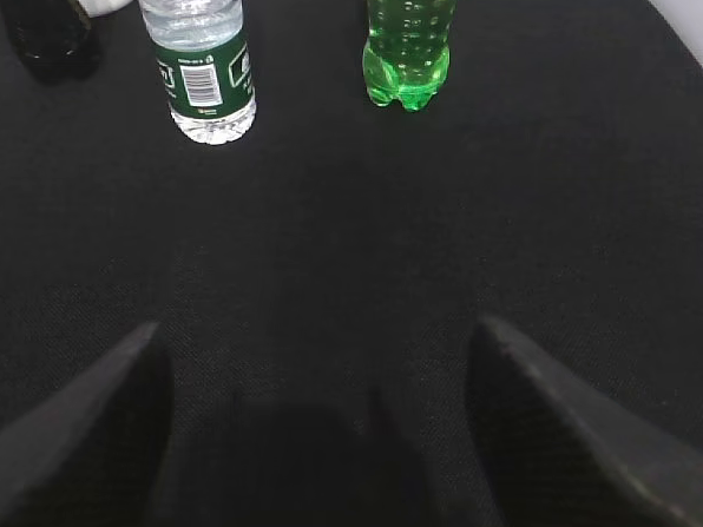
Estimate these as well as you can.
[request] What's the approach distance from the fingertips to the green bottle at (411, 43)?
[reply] 28.9 cm
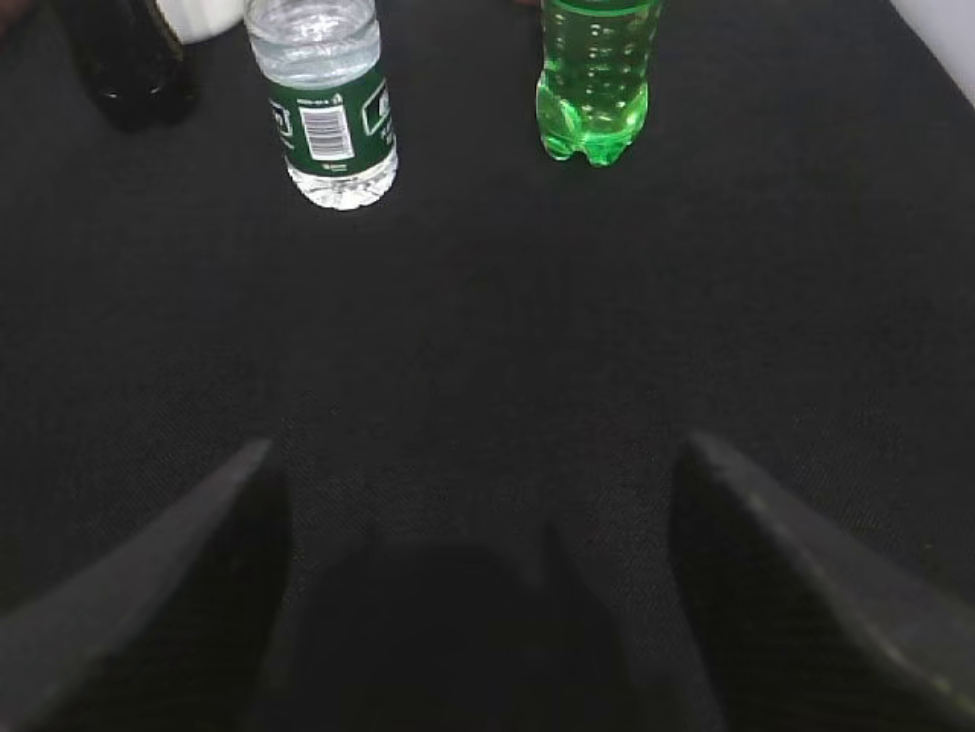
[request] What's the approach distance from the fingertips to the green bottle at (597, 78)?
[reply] 28.5 cm
